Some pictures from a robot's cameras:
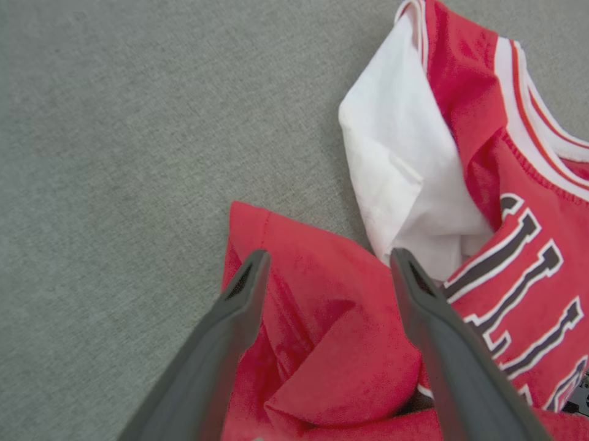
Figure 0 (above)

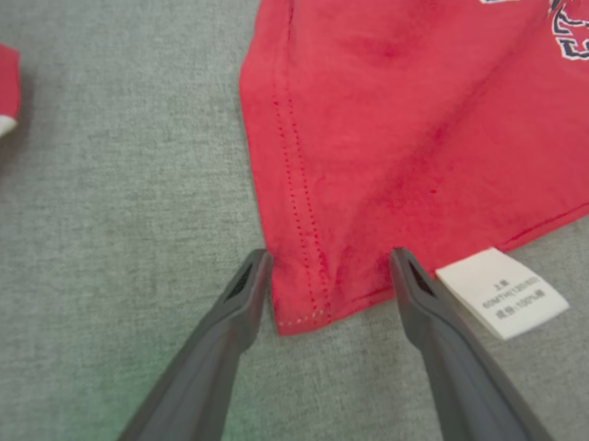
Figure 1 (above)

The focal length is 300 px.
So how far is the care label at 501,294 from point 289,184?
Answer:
75 millimeters
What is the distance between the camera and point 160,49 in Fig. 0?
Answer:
154 millimeters
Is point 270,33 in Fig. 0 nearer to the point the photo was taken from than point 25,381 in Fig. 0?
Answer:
nope
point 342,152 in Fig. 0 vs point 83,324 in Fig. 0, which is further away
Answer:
point 342,152 in Fig. 0
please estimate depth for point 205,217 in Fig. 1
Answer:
97 millimeters
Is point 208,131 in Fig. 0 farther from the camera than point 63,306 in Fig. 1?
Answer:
yep
